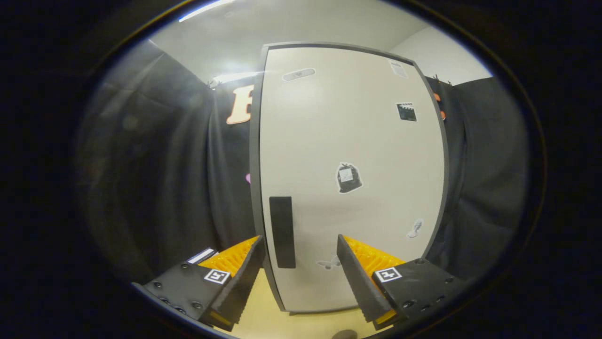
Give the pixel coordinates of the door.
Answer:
(349,177)

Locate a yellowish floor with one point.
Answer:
(273, 320)

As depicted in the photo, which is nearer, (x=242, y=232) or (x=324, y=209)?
(x=324, y=209)

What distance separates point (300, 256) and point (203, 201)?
2.453 feet

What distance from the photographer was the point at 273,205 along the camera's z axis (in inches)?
6.98

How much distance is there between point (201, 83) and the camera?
24.58 inches

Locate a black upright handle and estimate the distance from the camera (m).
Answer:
(282,231), 0.185 m

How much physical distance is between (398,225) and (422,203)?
0.206ft

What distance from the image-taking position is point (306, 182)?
204 millimetres

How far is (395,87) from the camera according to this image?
19.3cm

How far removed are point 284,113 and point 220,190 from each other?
0.717 meters

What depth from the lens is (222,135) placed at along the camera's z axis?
0.746m

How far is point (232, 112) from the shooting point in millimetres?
741

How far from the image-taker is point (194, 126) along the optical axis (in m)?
0.663

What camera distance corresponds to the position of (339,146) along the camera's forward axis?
0.660 ft

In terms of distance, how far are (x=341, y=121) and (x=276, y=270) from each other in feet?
0.960

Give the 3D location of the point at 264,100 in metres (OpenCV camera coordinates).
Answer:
(-0.059, -0.127, 0.196)

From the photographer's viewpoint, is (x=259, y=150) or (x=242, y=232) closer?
(x=259, y=150)

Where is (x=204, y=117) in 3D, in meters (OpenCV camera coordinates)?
(-0.609, -0.406, 0.731)

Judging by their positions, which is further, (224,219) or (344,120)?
(224,219)
